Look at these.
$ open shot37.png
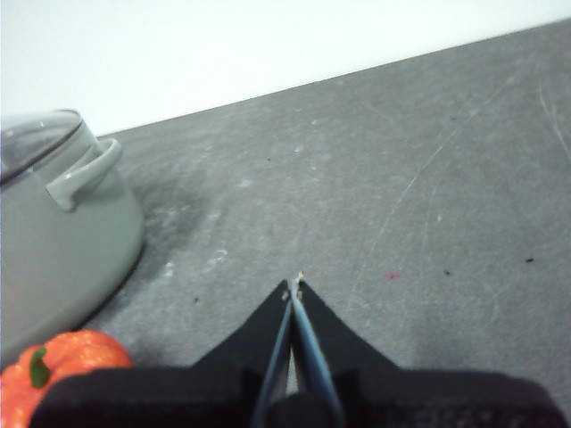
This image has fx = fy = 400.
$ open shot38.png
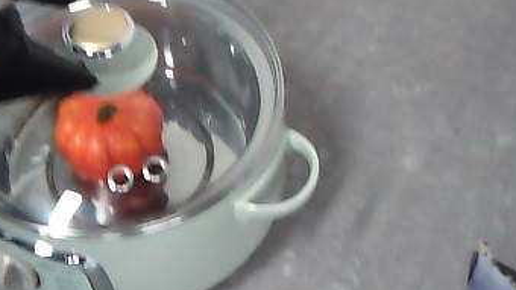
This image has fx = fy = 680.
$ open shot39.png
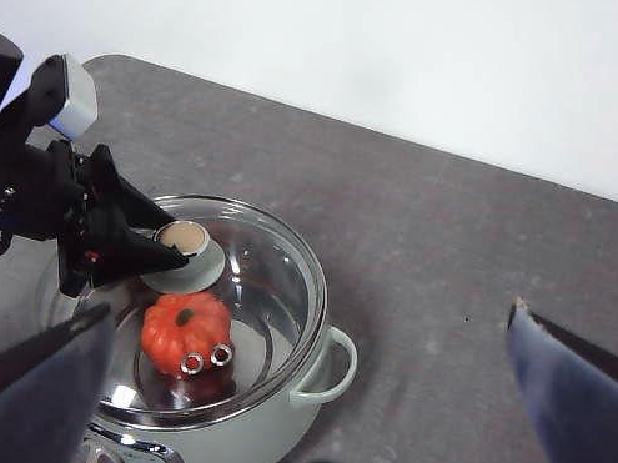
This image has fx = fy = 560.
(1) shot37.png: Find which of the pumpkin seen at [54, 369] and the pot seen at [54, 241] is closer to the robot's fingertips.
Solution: The pumpkin is the closer one.
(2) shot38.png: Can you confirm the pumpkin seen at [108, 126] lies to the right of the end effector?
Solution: No
